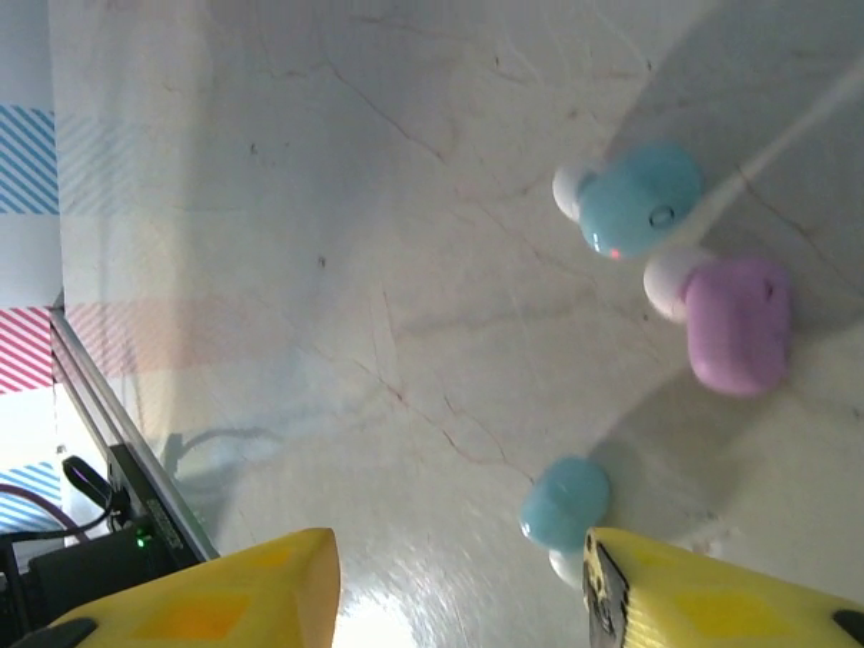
Q1. Where does the blue earbud sit laterally compared with the fingertips?
a: right 21 millimetres b: left 21 millimetres
A1. a

Q2. How far away along the pointing direction is the blue earbud from the gripper fingertips?
a: 19 millimetres b: 32 millimetres c: 94 millimetres d: 55 millimetres
A2. a

